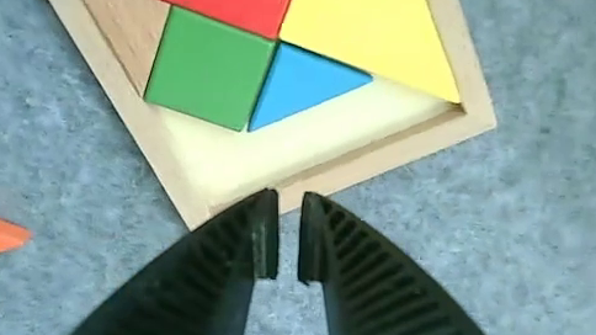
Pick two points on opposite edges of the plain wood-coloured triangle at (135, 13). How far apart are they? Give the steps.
Actual size: about 2.1 cm
Endpoints: (103, 33), (159, 0)
Apparent size = sqrt((159 - 103)^2 + (33 - 0)^2) = 65 px
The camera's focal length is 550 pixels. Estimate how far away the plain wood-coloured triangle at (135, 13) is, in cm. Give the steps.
Depth = focal length * actual size / apparent size = 550 * 2.1 / 65 = 17.8 cm
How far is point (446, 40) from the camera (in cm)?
17.4
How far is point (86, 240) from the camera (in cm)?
21.3
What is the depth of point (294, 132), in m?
0.191
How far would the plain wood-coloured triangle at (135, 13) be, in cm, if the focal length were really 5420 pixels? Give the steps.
Depth = focal length * actual size / apparent size = 5420 * 2.1 / 65 = 175.1 cm
